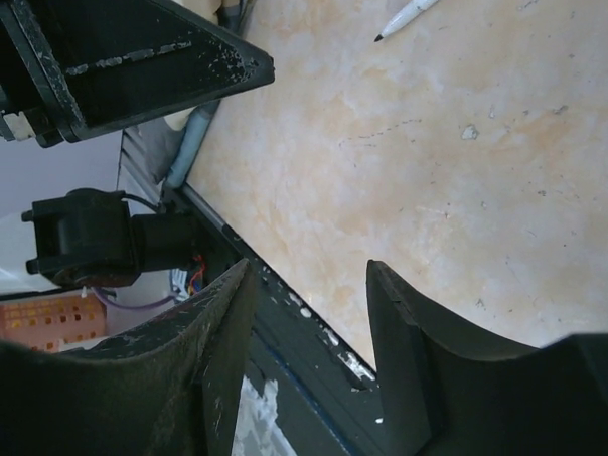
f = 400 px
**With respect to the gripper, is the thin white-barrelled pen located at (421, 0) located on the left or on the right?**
That's right.

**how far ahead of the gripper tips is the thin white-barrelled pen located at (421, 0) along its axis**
About 0.157 metres along the axis.

